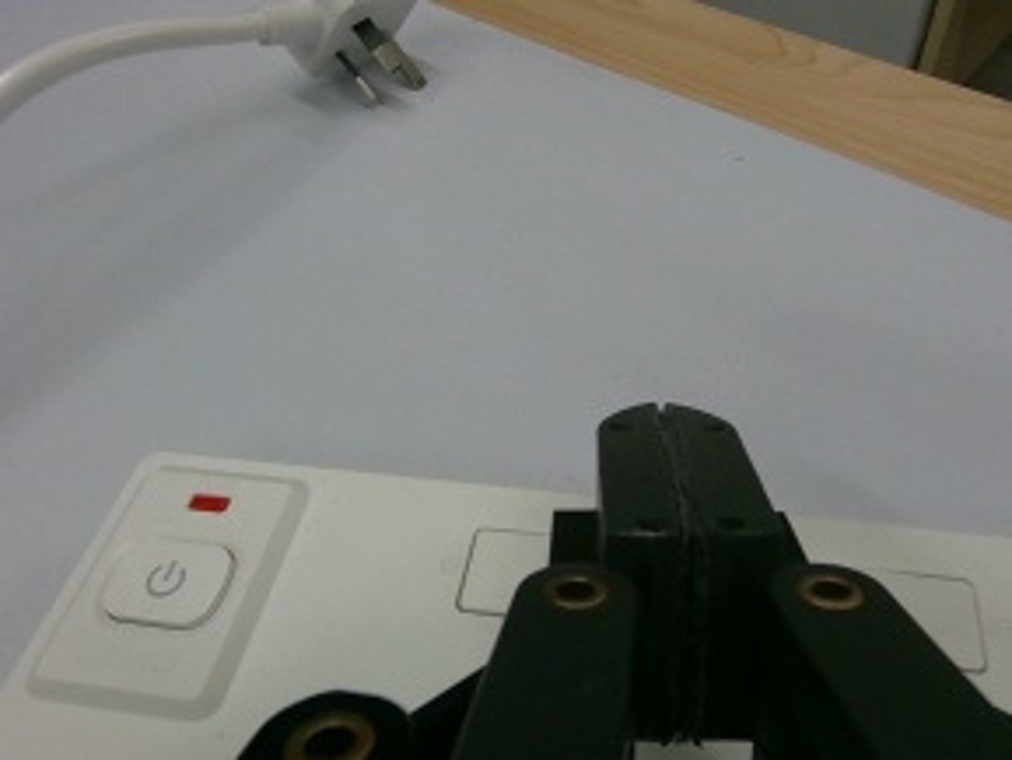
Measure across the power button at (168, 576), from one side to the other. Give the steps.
Real size ≈ 1.3 cm
Edges: (161, 624), (174, 541)
Apparent size = sqrt((174 - 161)^2 + (624 - 541)^2) = 84 px
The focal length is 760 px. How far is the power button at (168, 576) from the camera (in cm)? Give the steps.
Depth = focal length * real size / apparent size = 760 * 1.3 / 84 = 11.8 cm
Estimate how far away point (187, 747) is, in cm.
9.9
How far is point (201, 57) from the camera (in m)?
0.270
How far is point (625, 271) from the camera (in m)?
0.190
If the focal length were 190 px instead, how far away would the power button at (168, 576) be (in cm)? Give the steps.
Depth = focal length * real size / apparent size = 190 * 1.3 / 84 = 2.9 cm
